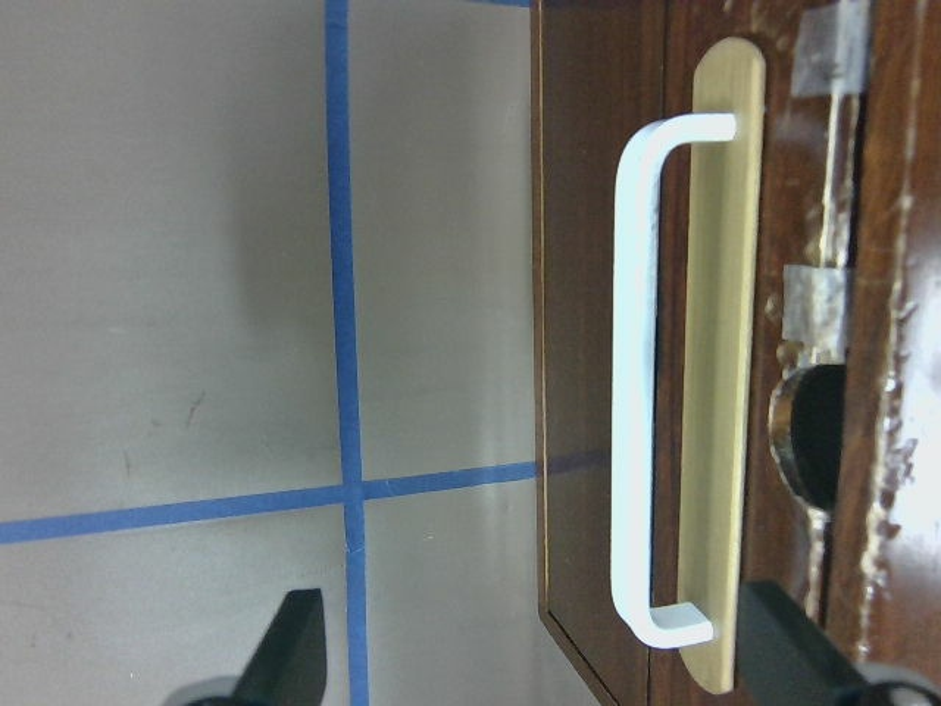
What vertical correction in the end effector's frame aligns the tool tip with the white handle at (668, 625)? down by 1.4 inches
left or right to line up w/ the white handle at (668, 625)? right
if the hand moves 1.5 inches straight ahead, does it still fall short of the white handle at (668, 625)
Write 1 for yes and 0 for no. 1
